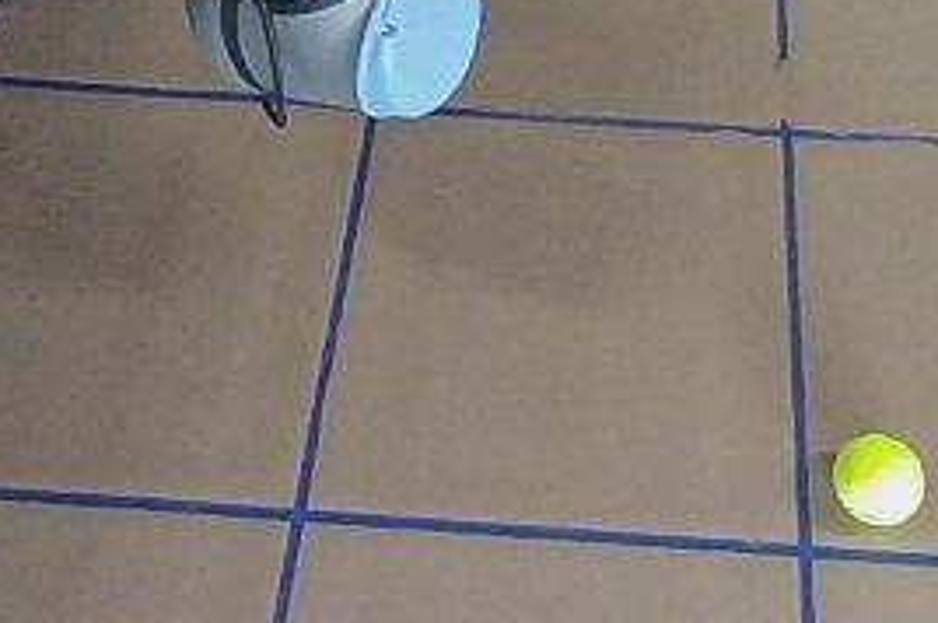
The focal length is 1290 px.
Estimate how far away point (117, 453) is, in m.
1.05
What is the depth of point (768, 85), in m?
1.27
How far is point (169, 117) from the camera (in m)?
1.25
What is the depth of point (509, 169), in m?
1.21
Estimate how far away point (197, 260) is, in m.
1.16
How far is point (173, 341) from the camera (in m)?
1.11
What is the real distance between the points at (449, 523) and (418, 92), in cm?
37.6
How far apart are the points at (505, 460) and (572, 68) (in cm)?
41.1
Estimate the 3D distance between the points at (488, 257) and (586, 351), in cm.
12.6
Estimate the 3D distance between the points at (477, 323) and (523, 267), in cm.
6.7
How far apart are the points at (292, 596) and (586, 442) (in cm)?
25.8
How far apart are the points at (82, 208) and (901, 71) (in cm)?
79.7
